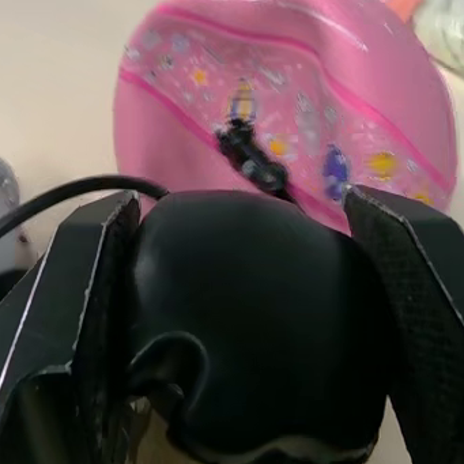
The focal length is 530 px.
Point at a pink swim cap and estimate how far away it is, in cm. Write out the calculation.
Position in the image: (287, 51)
Endpoints: (125, 53), (455, 133)
Apparent size = √((455 - 125)² + (133 - 53)²) = 340 px
Actual size ≈ 16.7 cm
Depth = focal length · actual size / apparent size = 530 · 16.7 / 340 = 26.0 cm
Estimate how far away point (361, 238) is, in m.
0.088
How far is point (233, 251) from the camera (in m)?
0.074
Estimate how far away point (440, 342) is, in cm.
6.3
